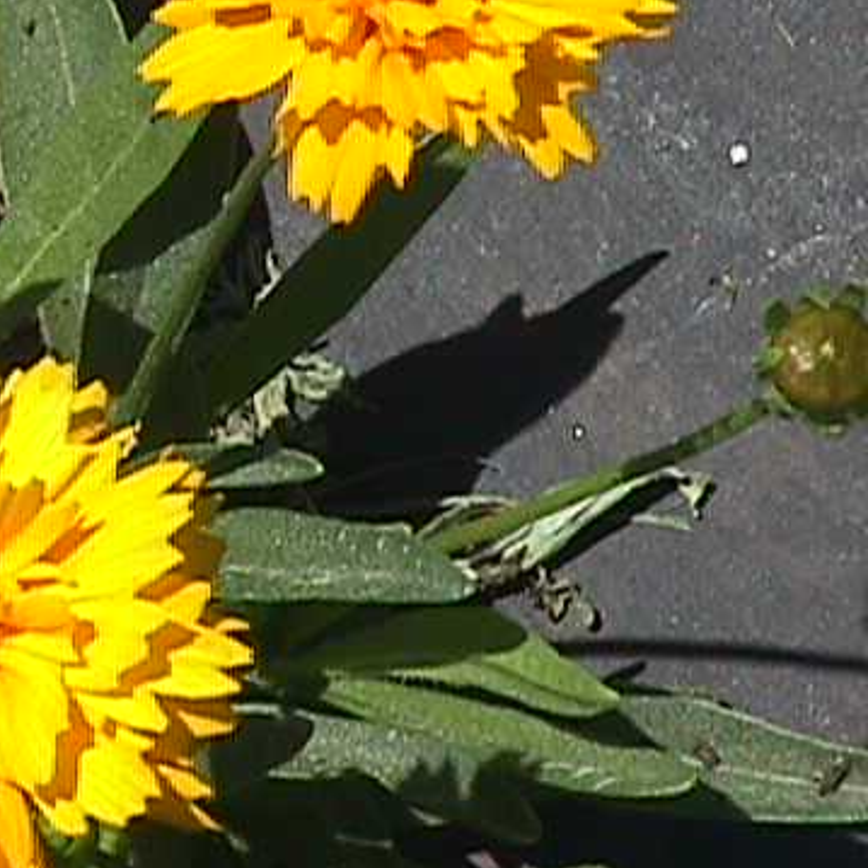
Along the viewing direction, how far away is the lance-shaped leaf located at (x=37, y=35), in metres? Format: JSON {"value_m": 0.339}
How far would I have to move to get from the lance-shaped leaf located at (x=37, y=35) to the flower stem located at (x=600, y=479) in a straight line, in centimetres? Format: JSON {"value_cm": 6.6}
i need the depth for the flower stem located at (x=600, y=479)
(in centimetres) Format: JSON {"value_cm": 31.0}
